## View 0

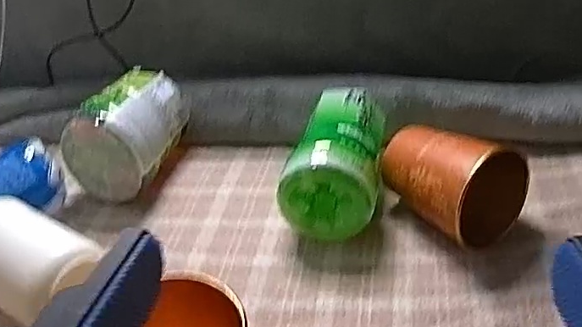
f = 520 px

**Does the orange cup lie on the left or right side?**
right

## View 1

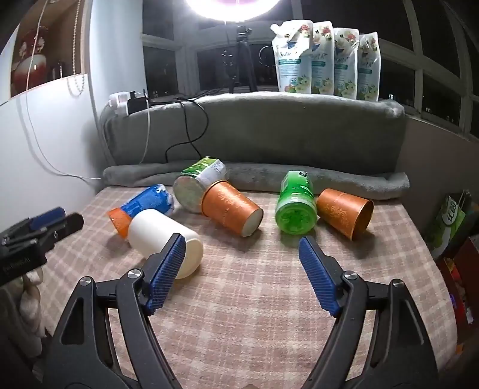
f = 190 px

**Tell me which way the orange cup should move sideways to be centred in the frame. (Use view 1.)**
left

